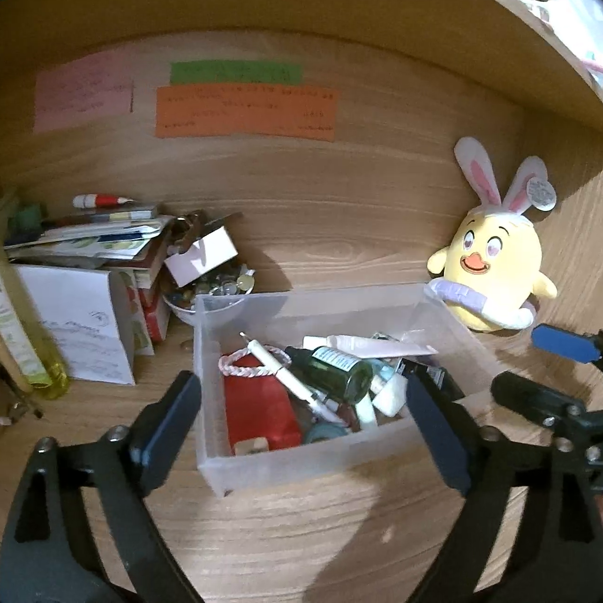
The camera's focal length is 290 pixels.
Q1. With image x growing to the right, if the target is the yellow bunny-eared chick plush and the gripper is at the dark green bottle at column 342, row 375, is the error (target x minus gripper x) positive or negative?
A1. positive

Q2. If you stood beside the camera facing the same way as the lens, which side is the yellow bunny-eared chick plush on, left or right?
A2. right

Q3. If a banner gradually covered the image from the top down, which of the dark green bottle at column 342, row 375 or the yellow bunny-eared chick plush would be hidden first?
A3. the yellow bunny-eared chick plush

